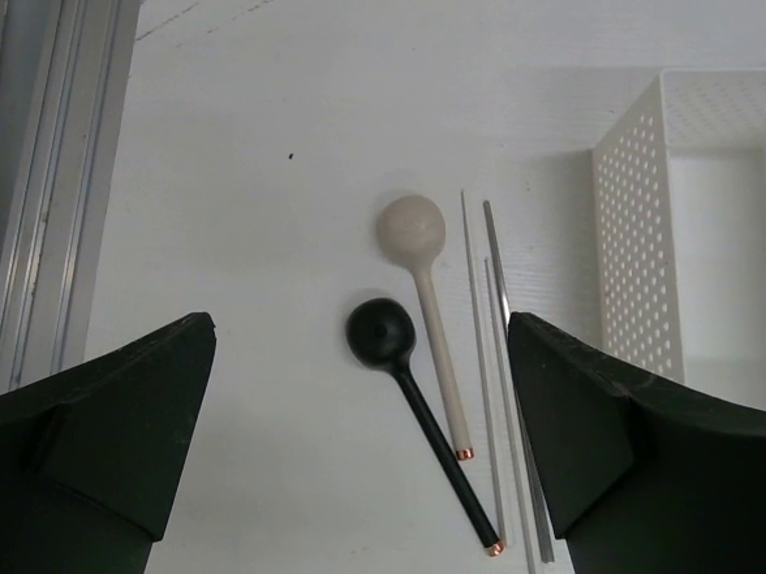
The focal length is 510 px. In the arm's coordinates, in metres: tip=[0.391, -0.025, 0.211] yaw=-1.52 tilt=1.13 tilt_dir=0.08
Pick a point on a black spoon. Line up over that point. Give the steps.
Black spoon: pixel (379, 326)
Going straight down, the gripper lands at: (382, 360)
Offset right in the image ≈ -0.001 m
Offset up in the image ≈ 0.021 m
Image right, in the arm's axes = (cos(yaw), sin(yaw)) = (cos(-1.52), sin(-1.52)) = (0.051, -0.999)
Image up, in the arm's axes = (-sin(yaw), cos(yaw)) = (0.999, 0.051)
Move = offset right × image right + offset up × image up = -0.001 × (0.051, -0.999) + 0.021 × (0.999, 0.051) = (0.021, 0.002) m
Goal = tip + move = (0.391, -0.025) + (0.021, 0.002) = (0.412, -0.023) m
Length of the move = √(0.021² + 0.002²) = 0.021 m
Lined up before the move (within 0.02 m)? 0.021 ≥ 0.02, so no
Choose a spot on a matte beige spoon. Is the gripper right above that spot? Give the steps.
Matte beige spoon: pixel (412, 223)
Going straight down, the gripper lands at: (382, 360)
Offset right in the image ≈ 0.020 m
Offset up in the image ≈ 0.087 m
Image right, in the arm's axes = (cos(yaw), sin(yaw)) = (cos(-1.52), sin(-1.52)) = (0.051, -0.999)
Image up, in the arm's axes = (-sin(yaw), cos(yaw)) = (0.999, 0.051)
Move = offset right × image right + offset up × image up = 0.020 × (0.051, -0.999) + 0.087 × (0.999, 0.051) = (0.088, -0.016) m
Goal = tip + move = (0.391, -0.025) + (0.088, -0.016) = (0.479, -0.041) m
Length of the move = √(0.088² + (-0.016)²) = 0.089 m
Lined up (within 0.02 m)? 0.089 ≥ 0.02, so no
